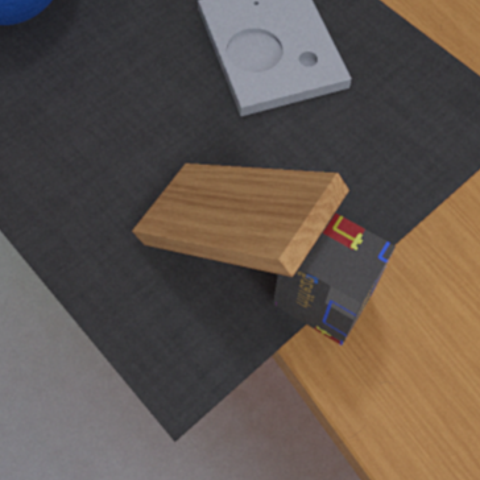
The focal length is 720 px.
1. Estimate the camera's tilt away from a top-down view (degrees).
25
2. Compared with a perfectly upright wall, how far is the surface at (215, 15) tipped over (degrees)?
90
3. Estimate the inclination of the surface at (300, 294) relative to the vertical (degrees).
0
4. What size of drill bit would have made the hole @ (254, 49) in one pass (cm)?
5
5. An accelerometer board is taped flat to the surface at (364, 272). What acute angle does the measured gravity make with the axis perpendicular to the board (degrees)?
0
